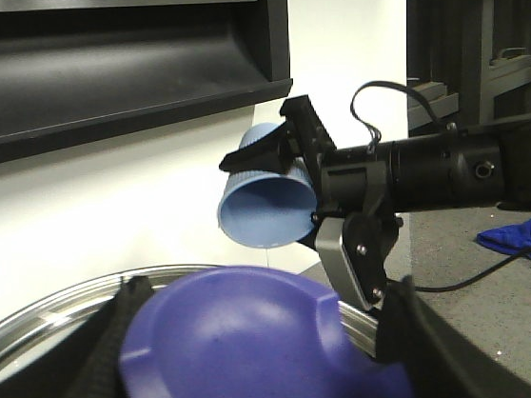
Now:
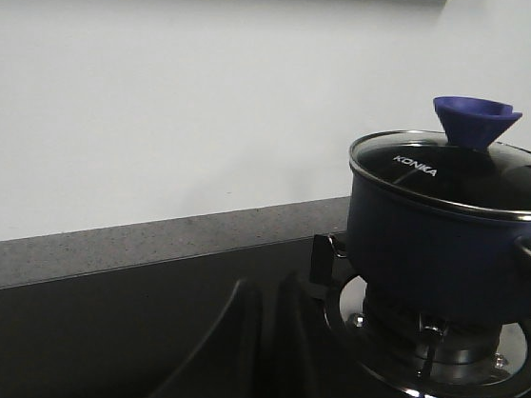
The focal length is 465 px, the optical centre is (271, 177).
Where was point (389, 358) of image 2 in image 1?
out of view
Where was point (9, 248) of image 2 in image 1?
out of view
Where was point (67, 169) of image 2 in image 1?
out of view
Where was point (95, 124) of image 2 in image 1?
out of view
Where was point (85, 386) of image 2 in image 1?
out of view
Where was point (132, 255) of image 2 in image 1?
out of view
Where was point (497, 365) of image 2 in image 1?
out of view
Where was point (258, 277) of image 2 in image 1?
out of view
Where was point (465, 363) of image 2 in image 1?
out of view
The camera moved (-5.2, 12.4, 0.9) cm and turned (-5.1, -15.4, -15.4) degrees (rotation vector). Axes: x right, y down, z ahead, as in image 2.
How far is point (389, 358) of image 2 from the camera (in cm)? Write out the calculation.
Match in image 1: out of view, so can't triangulate
Depth ≈ 35.2 cm
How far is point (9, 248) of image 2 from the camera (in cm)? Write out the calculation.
Match in image 1: out of view, so can't triangulate
Depth ≈ 47.9 cm
